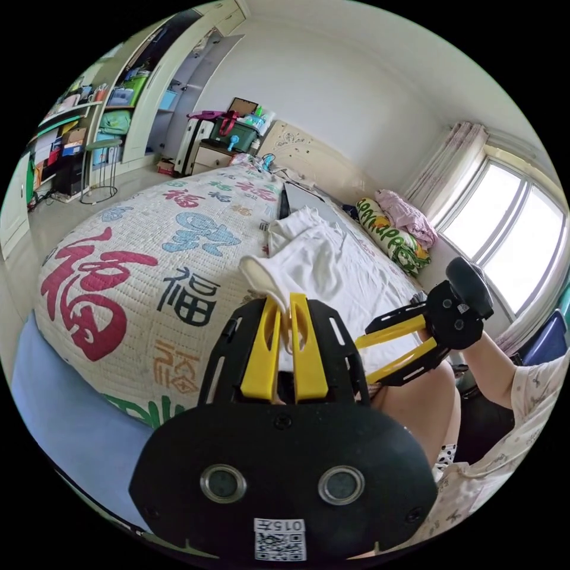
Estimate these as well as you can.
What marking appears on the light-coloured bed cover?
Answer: The bed cover is decorated with large Chinese characters in several colours.
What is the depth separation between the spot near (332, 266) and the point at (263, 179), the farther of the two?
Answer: 0.969m
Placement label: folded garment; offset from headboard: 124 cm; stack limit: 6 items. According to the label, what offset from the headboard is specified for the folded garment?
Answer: The specified offset from the headboard is 124 cm.
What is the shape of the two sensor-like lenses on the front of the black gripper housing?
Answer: Round
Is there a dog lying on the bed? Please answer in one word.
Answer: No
